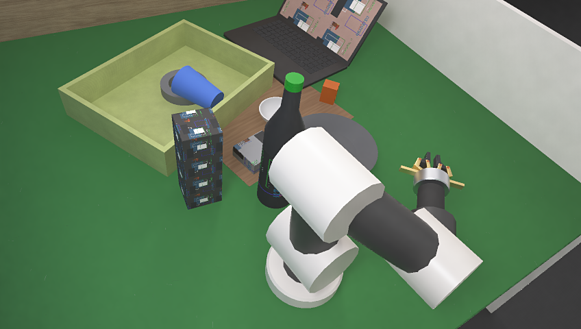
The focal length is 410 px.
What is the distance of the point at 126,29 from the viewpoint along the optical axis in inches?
47.09

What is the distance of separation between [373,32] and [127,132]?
893 mm

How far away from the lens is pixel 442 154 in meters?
1.025

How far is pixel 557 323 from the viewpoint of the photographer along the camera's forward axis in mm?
1431

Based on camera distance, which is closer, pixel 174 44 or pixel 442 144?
pixel 442 144

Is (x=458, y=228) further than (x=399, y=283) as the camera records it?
Yes

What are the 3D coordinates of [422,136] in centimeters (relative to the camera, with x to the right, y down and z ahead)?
(33.8, -7.1, 105.9)

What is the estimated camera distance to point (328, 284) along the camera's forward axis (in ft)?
2.344

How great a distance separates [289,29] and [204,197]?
0.705m

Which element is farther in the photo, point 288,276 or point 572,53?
point 572,53

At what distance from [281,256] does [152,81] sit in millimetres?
623

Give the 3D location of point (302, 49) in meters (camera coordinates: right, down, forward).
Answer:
(0.036, -0.340, 1.226)

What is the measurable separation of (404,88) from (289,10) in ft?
1.457

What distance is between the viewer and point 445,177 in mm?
728

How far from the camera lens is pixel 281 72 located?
113.9cm

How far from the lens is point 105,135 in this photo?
90.2 cm

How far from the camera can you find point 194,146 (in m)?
0.694
